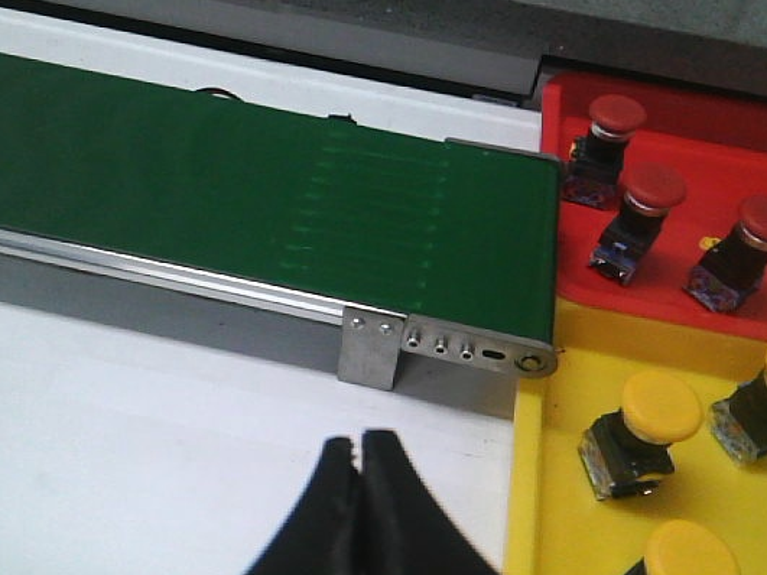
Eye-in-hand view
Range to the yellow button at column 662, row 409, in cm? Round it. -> about 33 cm
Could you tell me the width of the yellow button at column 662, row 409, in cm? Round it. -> about 4 cm
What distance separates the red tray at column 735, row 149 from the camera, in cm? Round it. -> about 59 cm
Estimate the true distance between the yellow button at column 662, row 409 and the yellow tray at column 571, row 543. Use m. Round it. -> about 0.09 m
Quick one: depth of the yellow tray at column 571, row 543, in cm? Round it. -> about 37 cm
